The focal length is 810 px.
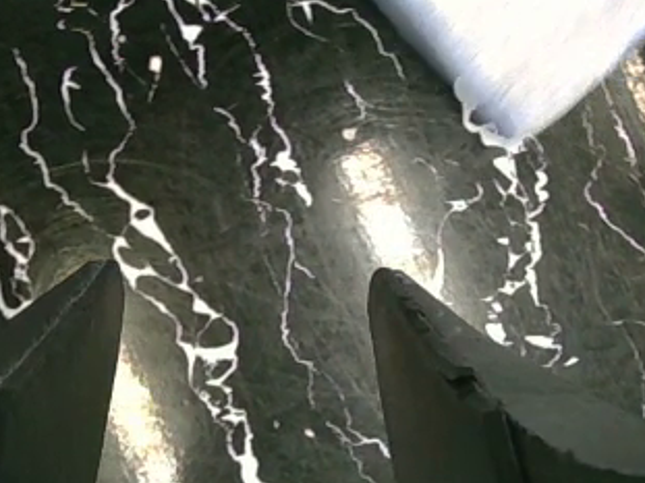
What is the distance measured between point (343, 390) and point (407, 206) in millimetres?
86

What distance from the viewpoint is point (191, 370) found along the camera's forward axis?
0.357 m

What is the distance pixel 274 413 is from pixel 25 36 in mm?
199

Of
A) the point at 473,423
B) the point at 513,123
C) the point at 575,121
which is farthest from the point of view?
the point at 575,121

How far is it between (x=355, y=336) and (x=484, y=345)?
259 mm

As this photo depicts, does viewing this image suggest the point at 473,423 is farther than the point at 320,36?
No

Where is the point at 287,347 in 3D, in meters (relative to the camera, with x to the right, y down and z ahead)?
(-0.016, 0.046, 0.360)

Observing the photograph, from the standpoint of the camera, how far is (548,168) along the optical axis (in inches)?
14.46

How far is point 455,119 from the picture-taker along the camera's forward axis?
1.185 feet

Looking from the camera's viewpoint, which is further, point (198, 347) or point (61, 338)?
point (198, 347)

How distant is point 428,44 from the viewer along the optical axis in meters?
0.343

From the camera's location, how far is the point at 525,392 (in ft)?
0.299

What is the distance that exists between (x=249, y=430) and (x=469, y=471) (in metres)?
0.285

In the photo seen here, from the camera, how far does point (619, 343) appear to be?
0.376 meters

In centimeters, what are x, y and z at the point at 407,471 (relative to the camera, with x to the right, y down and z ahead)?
(1.2, 3.4, 12.3)

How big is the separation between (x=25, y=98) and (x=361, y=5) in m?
0.153

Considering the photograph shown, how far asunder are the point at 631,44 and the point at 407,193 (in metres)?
0.112

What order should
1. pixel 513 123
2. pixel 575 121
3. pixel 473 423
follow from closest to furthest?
pixel 473 423, pixel 513 123, pixel 575 121

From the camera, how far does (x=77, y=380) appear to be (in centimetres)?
11.5

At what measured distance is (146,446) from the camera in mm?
357

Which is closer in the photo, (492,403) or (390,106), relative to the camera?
(492,403)

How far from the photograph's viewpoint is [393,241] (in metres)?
0.362

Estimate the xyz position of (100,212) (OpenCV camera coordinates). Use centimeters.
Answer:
(-9.7, -1.3, 34.7)
